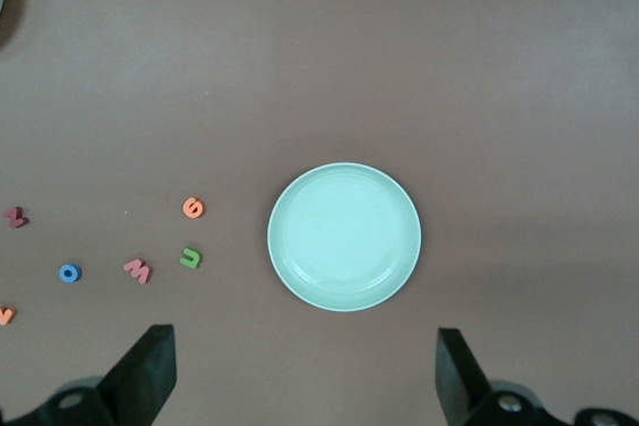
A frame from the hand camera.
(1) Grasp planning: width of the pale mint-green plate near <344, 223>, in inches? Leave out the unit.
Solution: 7.8
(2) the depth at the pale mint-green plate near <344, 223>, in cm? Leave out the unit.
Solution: 59.2
